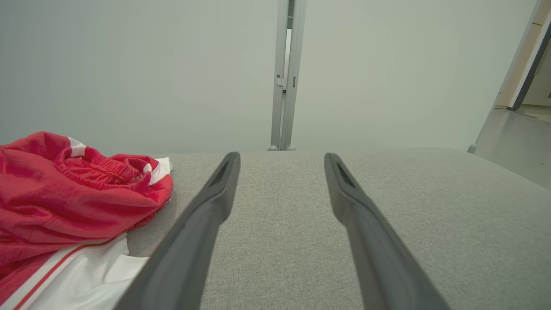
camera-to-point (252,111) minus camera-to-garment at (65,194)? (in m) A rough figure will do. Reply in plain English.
by 0.58 m
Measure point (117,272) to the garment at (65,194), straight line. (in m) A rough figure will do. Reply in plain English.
Estimated: 0.09 m.
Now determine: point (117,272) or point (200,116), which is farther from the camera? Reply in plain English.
Point (200,116) is the more distant one.
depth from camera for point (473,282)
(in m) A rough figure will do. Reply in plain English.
I'd estimate 0.23 m.
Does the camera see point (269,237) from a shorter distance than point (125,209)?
no
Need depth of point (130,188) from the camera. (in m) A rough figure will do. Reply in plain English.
I'd say 0.23 m.
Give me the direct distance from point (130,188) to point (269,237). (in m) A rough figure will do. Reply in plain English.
0.17 m or so.
